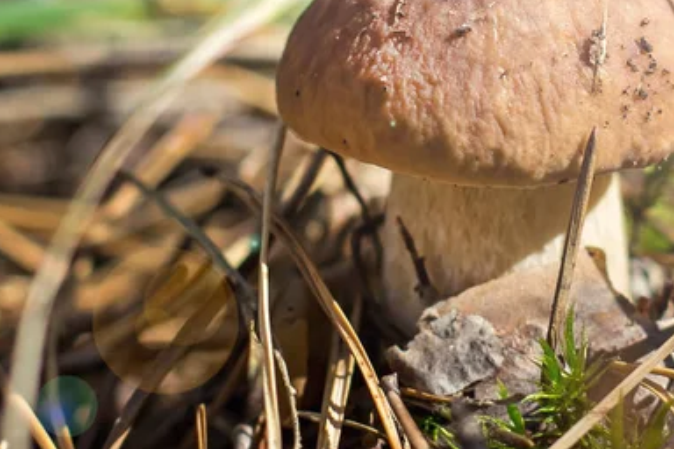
Report the point-to-point distance between the white mushroom stem at pixel [487, 237] and the brown mushroom cap at pixel [499, 55]. I need it in cm. -> Roughly 3.6 cm.
How far into the scene is the white mushroom stem at pixel [487, 237], counting from the camera (cm)? -> 21.7 cm, roughly.
How much is the distance from point [134, 418] to point [348, 285] (cm)? -> About 4.2 cm, straight-line.
Depth of the brown mushroom cap from the viewer (cm)? -> 19.4 cm, roughly.
